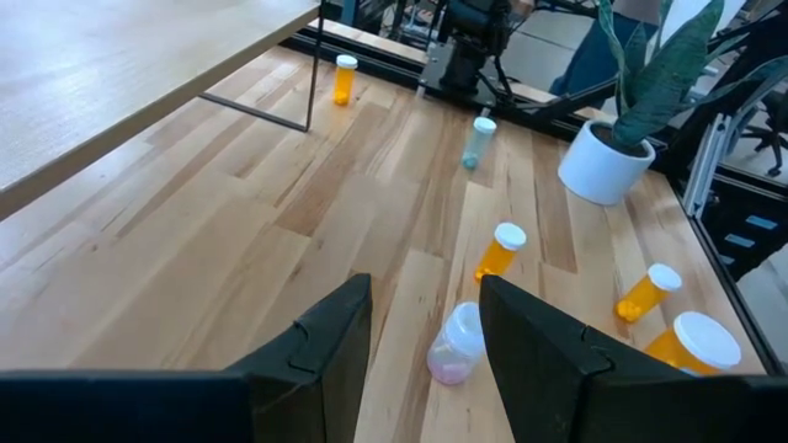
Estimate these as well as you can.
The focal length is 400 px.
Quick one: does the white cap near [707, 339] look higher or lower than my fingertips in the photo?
Lower.
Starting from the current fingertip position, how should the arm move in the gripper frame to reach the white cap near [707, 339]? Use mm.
222 mm to the right, then 126 mm down, then 153 mm forward.
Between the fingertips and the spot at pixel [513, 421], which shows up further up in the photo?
The fingertips.
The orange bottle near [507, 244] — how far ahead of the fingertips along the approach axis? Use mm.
212 mm.
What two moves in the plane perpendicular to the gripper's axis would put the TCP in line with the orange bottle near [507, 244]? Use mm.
82 mm to the right, then 74 mm down.
